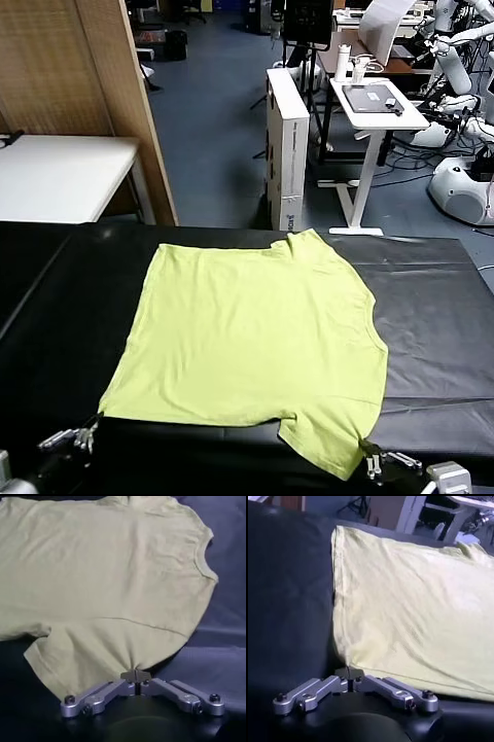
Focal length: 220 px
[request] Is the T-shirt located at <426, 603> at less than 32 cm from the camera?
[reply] Nope.
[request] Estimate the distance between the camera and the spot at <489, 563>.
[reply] The spot at <489, 563> sits about 68.6 cm away.
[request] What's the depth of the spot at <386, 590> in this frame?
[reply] It's about 43.3 cm away.
